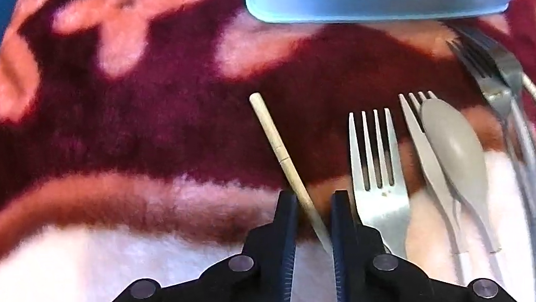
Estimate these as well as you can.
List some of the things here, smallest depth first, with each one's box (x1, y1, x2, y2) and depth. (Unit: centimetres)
metal fork: [348, 108, 411, 259], 13.1 cm
metal spoon: [421, 99, 501, 253], 13.8 cm

